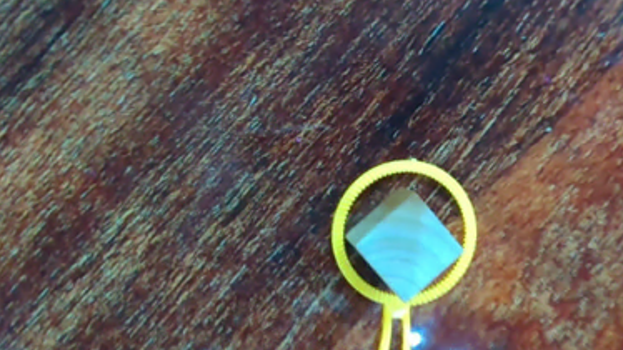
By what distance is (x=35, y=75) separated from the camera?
29.4cm

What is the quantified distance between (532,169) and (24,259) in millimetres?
207

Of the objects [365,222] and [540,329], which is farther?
[540,329]

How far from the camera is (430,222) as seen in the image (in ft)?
0.916

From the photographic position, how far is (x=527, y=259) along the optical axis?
0.313 metres

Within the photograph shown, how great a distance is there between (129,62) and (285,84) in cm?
6.1

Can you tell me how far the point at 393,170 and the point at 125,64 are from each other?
0.370ft

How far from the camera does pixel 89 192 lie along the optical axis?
29.8 cm

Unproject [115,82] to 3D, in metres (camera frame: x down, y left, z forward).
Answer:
(-0.036, 0.076, 0.296)

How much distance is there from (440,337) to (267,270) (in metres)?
0.078

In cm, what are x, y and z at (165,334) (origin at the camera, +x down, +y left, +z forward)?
(6.3, 5.8, 30.3)

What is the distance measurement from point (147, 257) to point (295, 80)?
0.300ft

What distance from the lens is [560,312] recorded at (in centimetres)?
31.6

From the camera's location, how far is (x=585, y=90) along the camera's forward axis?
0.312 metres

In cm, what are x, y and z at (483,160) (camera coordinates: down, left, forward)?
(-0.6, -7.2, 31.0)

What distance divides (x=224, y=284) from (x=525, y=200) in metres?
0.129

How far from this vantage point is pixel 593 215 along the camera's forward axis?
1.033 feet

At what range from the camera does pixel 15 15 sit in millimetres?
292

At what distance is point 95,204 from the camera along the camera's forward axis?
29.8 cm
